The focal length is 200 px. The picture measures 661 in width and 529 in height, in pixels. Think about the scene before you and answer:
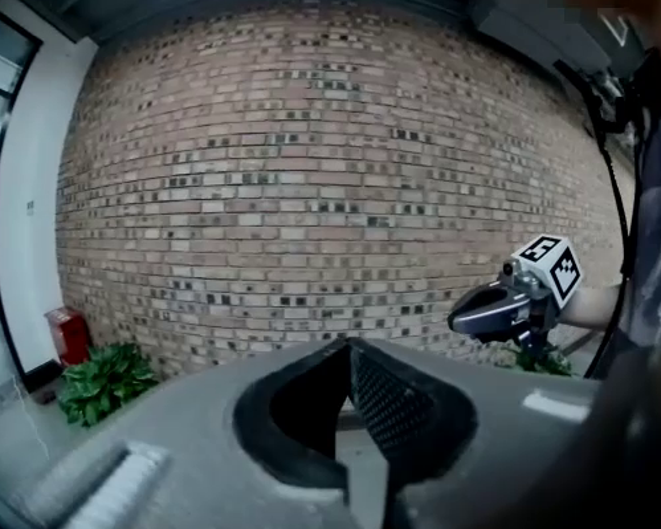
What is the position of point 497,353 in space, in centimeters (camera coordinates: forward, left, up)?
(102.9, -107.9, -62.1)

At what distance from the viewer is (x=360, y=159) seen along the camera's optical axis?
2.658 feet

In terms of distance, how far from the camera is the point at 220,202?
0.821 m

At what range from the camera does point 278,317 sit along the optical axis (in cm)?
91.9

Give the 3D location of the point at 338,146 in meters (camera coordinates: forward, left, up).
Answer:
(0.797, -0.029, 0.523)

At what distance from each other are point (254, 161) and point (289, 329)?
78.3 cm

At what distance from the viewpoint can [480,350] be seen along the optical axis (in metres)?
1.012

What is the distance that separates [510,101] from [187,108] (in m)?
1.957

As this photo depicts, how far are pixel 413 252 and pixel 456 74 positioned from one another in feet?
3.641

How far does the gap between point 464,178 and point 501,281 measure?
86.7cm

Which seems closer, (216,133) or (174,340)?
(216,133)

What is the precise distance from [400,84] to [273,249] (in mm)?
1048

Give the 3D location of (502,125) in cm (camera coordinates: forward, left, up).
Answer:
(78.6, -104.4, 83.0)

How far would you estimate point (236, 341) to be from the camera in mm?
934

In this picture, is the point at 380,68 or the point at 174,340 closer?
the point at 380,68

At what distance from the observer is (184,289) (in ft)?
2.895

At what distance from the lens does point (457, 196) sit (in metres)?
0.853

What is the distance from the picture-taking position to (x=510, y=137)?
80.0 centimetres

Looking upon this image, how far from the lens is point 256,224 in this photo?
0.844 m

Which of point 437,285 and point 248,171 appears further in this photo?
point 437,285

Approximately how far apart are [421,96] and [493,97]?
567mm
